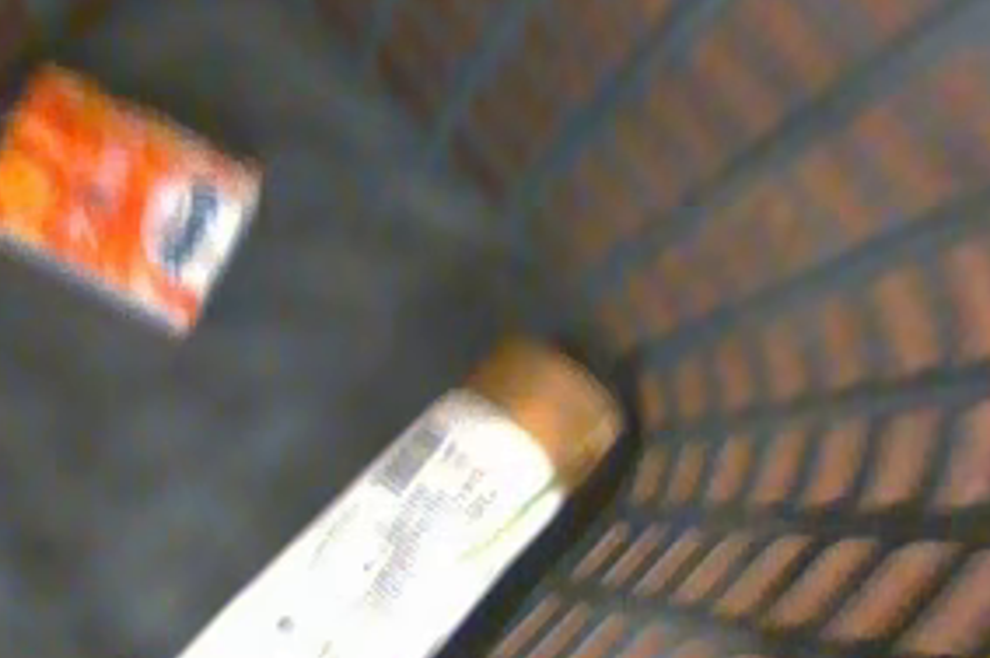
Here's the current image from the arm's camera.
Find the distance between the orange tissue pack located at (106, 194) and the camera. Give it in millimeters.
344
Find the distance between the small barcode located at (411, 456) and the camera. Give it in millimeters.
330
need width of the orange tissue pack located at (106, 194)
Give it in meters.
0.076
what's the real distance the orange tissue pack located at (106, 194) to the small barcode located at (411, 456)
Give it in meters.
0.122
